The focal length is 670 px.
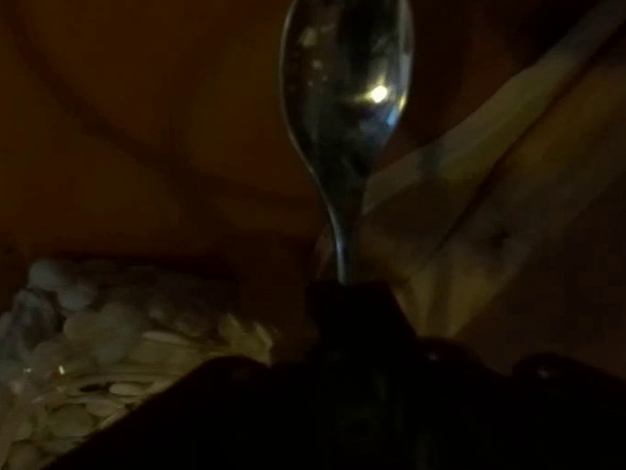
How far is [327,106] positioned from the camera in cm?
16.0

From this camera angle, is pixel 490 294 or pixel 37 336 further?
pixel 490 294

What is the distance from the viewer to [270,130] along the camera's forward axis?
0.235 metres

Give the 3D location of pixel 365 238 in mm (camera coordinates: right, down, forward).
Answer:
(21, 1, 287)

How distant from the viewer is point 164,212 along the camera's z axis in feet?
0.773

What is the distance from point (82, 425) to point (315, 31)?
0.162 meters

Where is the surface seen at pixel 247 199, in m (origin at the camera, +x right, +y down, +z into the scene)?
(-0.025, -0.013, 0.251)

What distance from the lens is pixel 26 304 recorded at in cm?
21.9

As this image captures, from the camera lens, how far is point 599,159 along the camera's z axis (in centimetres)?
27.3

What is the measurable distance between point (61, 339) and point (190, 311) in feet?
0.148

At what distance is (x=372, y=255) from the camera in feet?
0.971

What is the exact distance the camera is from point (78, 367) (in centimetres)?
22.1

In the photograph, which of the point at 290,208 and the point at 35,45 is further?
the point at 290,208

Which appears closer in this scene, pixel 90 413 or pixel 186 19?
pixel 186 19

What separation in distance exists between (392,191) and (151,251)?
0.329 feet

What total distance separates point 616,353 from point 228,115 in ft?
0.533

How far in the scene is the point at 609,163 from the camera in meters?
0.271

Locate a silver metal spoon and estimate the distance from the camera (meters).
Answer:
(347, 61), 0.159 meters
